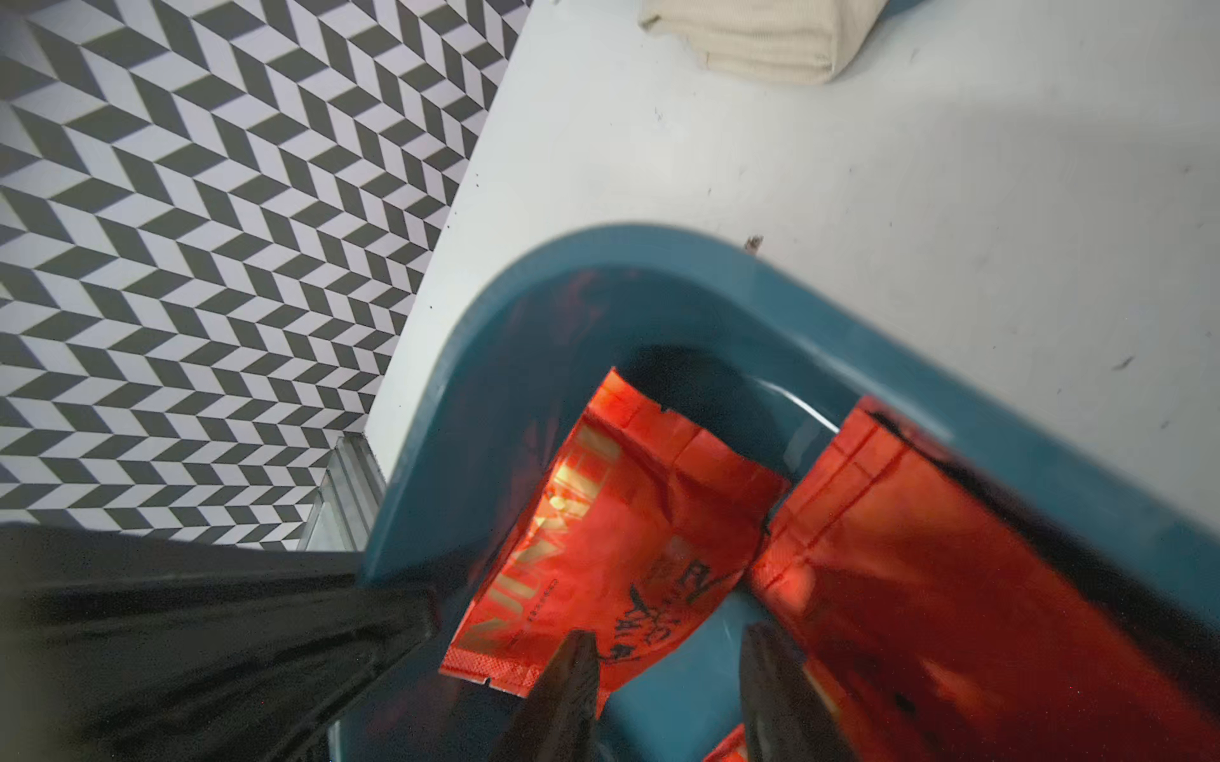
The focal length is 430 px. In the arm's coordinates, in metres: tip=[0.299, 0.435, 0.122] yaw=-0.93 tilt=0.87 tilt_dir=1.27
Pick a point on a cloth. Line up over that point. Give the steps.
Cloth: at (765, 32)
Spot straight below the gripper: (699, 604)
Error right in the picture ~ 0.018 m
Error up in the picture ~ 0.218 m
Picture right, in the arm's axes = (cos(yaw), sin(yaw)) = (cos(-0.93), sin(-0.93)) = (0.598, -0.802)
Picture up, in the arm's axes = (-sin(yaw), cos(yaw)) = (0.802, 0.598)
Move = error right * picture right + error up * picture up = 0.018 * (0.598, -0.802) + 0.218 * (0.802, 0.598) = (0.186, 0.116) m
Target = tip + move = (0.299, 0.435) + (0.186, 0.116) = (0.485, 0.551) m
Distance to move = sqrt(0.186**2 + 0.116**2) = 0.219 m
Lined up to begin with (within 0.02 m)? 0.219 >= 0.02, so no
